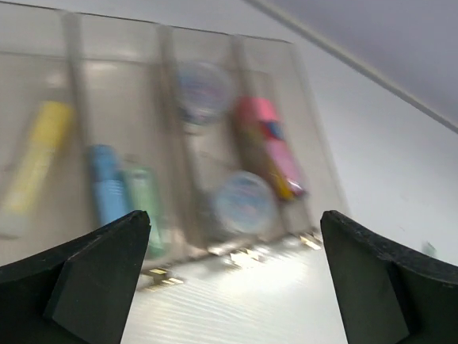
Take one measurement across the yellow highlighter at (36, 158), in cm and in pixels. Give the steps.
Real size ≈ 12.5 cm
Edges: (5, 235), (60, 103)
Size in the image = √((60 − 5)² + (235 − 103)²) = 143 px
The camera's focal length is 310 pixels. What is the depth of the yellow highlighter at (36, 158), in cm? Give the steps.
Distance = focal length × real size ÷ size in the image = 310 × 12.5 ÷ 143 = 27.1 cm
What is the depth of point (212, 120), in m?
0.328
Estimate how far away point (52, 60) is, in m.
0.299
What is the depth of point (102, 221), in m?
0.264
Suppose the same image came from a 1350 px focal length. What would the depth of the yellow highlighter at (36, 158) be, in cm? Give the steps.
Distance = focal length × real size ÷ size in the image = 1350 × 12.5 ÷ 143 = 118.0 cm
